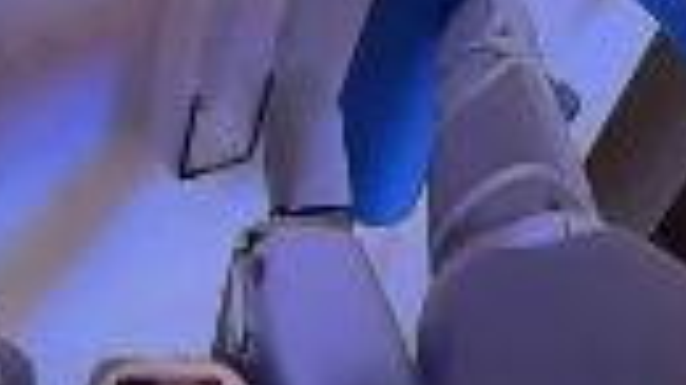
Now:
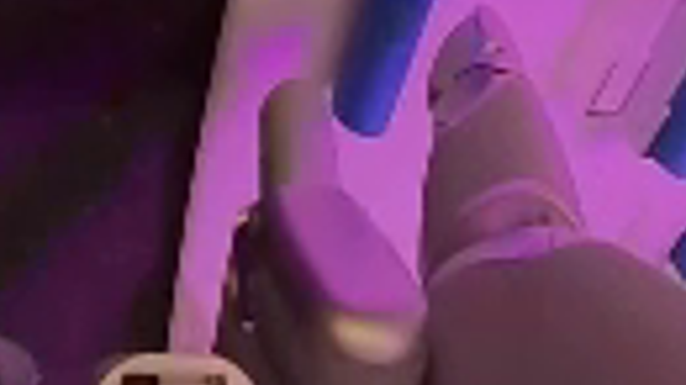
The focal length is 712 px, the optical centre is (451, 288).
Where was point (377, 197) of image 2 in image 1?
out of view
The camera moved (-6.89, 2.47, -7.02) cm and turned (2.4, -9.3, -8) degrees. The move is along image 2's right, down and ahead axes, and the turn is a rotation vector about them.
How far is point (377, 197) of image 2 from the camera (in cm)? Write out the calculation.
Same point in image 1: out of view, so can't triangulate
Estimated depth ≈ 19.6 cm
